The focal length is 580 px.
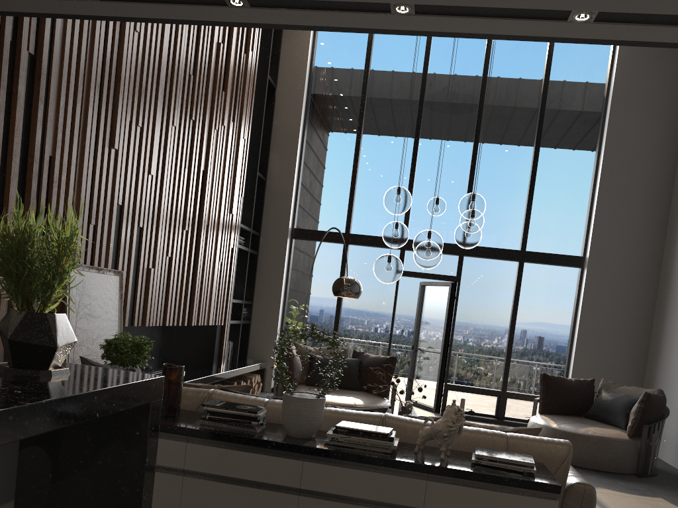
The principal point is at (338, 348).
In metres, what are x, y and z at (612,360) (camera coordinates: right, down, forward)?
(3.80, 0.17, 8.04)

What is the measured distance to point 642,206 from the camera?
7.90 meters

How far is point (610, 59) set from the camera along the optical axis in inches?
318

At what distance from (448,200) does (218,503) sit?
6.83m

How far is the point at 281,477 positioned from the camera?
2.72 metres

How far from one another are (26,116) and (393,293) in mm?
5958

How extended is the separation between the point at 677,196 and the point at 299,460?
7.28 metres

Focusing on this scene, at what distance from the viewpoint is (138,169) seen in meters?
4.71

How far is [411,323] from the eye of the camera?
25915 millimetres

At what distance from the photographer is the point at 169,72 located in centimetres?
501

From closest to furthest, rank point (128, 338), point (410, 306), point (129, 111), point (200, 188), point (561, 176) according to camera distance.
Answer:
point (128, 338) < point (129, 111) < point (200, 188) < point (561, 176) < point (410, 306)

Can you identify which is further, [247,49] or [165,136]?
[247,49]

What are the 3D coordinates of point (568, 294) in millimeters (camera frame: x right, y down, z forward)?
(3306, -773, 8352)

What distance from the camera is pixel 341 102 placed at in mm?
8715

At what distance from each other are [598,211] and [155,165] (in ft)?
19.6

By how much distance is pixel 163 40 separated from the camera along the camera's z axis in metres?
4.80

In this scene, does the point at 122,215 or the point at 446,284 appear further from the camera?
the point at 446,284

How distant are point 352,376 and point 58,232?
235 inches

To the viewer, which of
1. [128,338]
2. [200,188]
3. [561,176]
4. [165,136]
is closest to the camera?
[128,338]

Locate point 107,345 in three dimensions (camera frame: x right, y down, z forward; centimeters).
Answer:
(-120, -1, 301)

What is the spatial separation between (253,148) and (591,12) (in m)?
6.43

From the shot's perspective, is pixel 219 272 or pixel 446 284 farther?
pixel 446 284

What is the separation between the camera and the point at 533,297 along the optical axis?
842 cm
